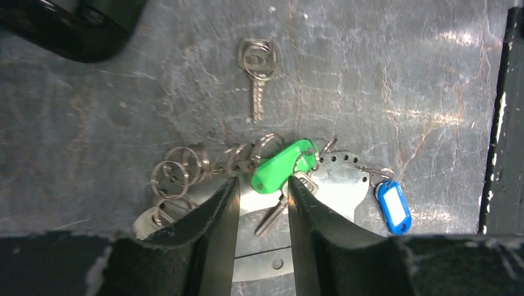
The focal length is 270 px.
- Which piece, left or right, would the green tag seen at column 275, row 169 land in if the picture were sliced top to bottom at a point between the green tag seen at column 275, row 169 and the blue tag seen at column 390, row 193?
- left
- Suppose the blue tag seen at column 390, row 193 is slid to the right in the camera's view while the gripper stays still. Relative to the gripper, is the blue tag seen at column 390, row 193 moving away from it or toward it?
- away from it
